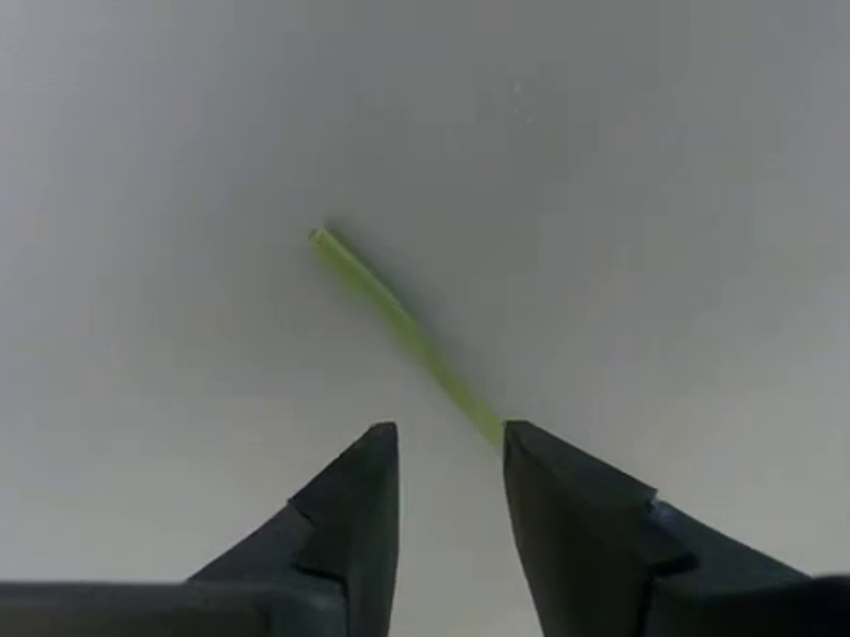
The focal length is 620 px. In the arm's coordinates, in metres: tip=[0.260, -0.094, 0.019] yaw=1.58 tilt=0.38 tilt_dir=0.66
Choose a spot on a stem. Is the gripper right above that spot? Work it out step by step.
Stem: at (385, 313)
Going straight down, the gripper lands at: (410, 369)
Gap right in the picture ≈ -0.005 m
Gap up in the picture ≈ 0.015 m
Picture right, in the arm's axes = (cos(yaw), sin(yaw)) = (cos(1.58), sin(1.58)) = (-0.009, 1.000)
Picture up, in the arm's axes = (-sin(yaw), cos(yaw)) = (-1.000, -0.009)
Move = gap right * picture right + gap up * picture up = -0.005 * (-0.009, 1.000) + 0.015 * (-1.000, -0.009) = (-0.015, -0.005) m
Target = tip + move = (0.260, -0.094) + (-0.015, -0.005) = (0.245, -0.099) m
Length of the move = sqrt((-0.015)^2 + (-0.005)^2) = 0.016 m
Lined up (within 0.02 m)? 0.016 < 0.02, so yes
